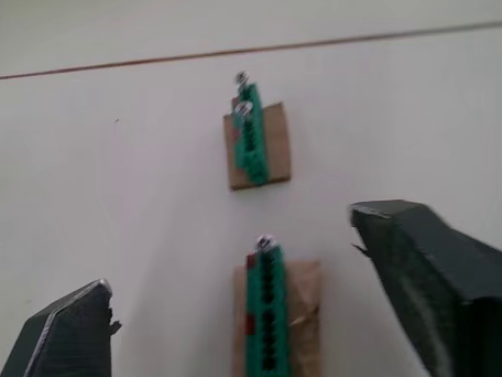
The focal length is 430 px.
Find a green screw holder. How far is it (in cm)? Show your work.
Pixel: (265, 279)
Edges: (246, 320), (287, 320)
Apparent size = 287 - 246 = 41 px
Physical size: about 1.1 cm
Depth = focal length * physical size / apparent size = 430 * 1.1 / 41 = 11.5 cm
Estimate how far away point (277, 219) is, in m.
0.148
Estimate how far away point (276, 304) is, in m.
0.118
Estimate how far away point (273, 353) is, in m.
0.114
